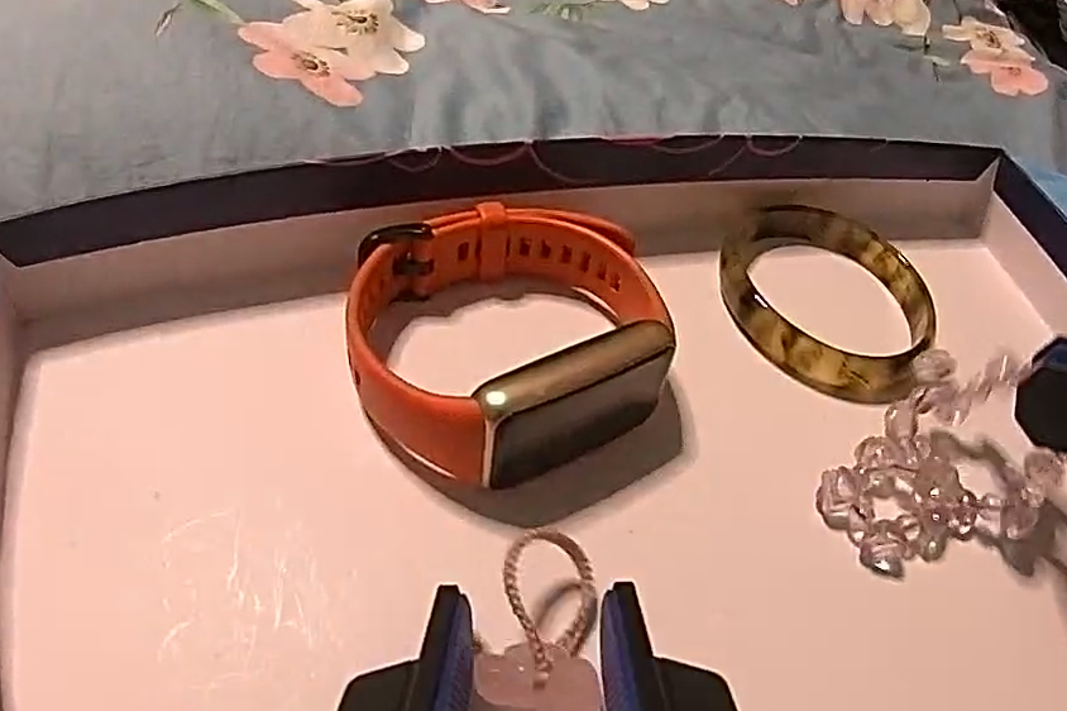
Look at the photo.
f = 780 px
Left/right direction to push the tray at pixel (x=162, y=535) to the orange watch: right.
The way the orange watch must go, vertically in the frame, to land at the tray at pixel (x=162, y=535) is down.
